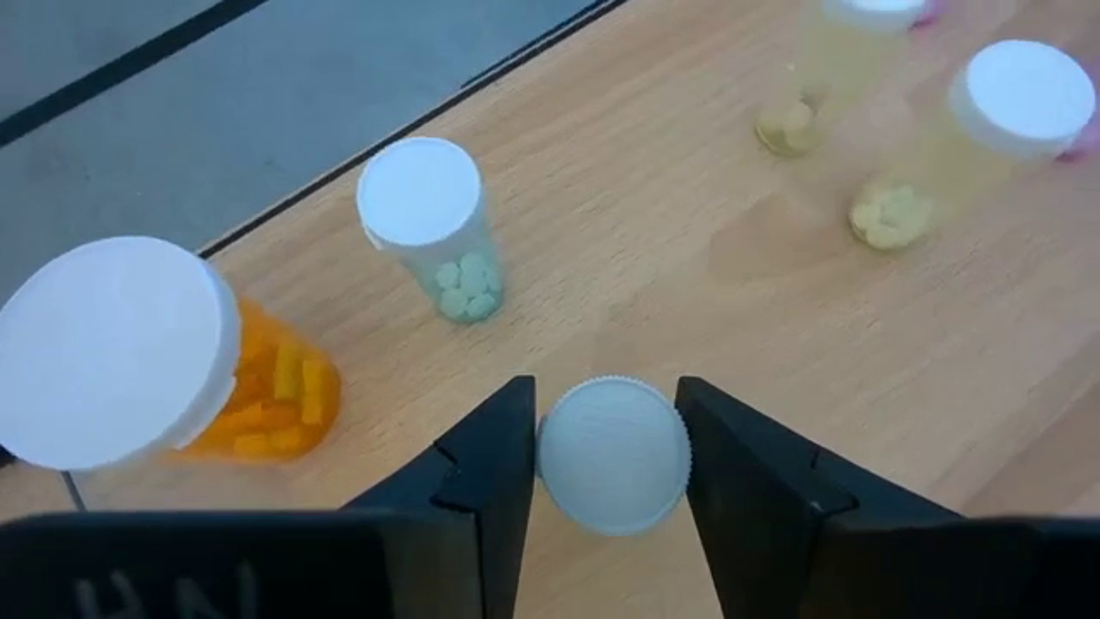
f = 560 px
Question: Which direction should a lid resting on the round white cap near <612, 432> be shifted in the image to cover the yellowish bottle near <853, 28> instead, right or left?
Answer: right

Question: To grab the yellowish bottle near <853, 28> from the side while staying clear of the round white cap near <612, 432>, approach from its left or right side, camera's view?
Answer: right

